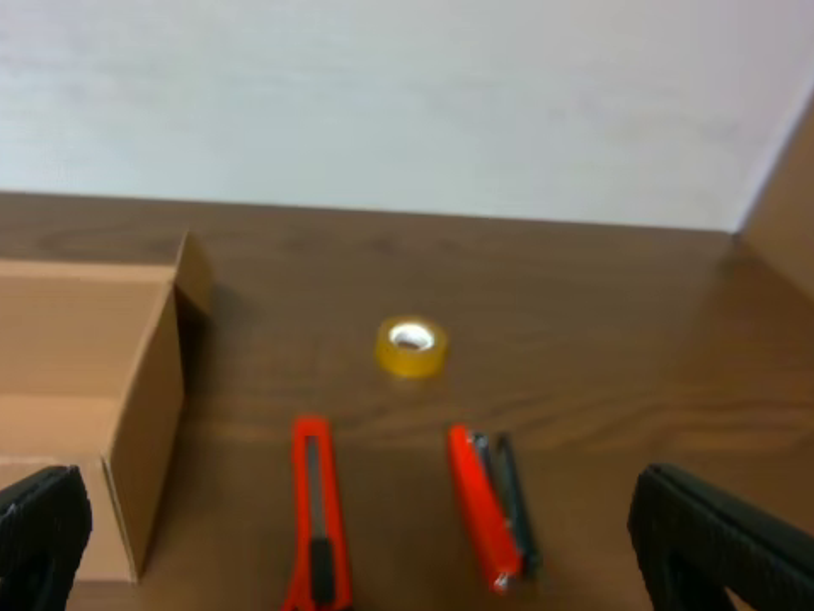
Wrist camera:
(1) Where is the red utility knife at [327, 586] left-right relative to the gripper fingers, and how far?
Solution: 11 mm left, roughly.
(2) Where is the yellow tape roll left-right relative to the gripper fingers, and how far?
Solution: 50 mm right, roughly.
(3) How much higher or lower than the tool line is the red utility knife at [327, 586], as seen by the wrist camera?
Solution: Moving 177 mm down aligns it.
(4) How far ahead of the fingertips, along the gripper's axis, is the red utility knife at [327, 586]?
Solution: 124 mm in the pointing direction.
